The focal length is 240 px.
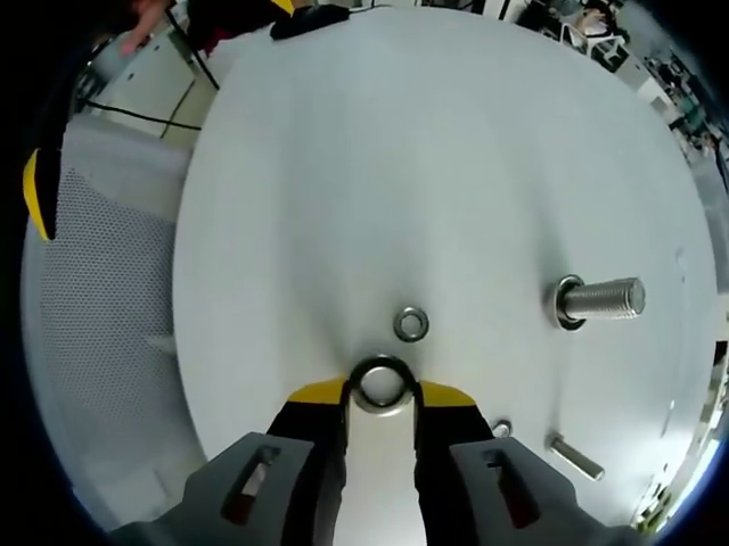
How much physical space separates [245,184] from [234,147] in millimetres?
47

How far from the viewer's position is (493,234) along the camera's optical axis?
131mm

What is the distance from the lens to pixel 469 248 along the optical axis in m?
0.131

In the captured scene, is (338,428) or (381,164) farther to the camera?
(381,164)

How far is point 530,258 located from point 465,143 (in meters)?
0.089

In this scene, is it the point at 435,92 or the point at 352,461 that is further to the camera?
the point at 435,92

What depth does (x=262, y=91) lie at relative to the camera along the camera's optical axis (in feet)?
0.527

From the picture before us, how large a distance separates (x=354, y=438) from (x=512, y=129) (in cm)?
24.6

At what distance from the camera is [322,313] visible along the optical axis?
0.430 feet

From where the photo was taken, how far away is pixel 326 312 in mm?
131

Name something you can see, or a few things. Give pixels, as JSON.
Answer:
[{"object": "large bolt", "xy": [598, 299]}]

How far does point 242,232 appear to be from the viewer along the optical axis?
141mm

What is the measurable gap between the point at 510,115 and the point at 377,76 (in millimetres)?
118

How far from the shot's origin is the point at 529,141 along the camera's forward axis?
0.139 metres

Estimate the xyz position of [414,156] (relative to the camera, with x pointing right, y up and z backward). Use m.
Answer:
(0.027, 0.079, -0.141)

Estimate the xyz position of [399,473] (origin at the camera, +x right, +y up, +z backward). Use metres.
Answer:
(0.017, -0.123, -0.115)

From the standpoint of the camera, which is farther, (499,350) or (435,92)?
(435,92)

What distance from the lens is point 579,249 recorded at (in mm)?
127
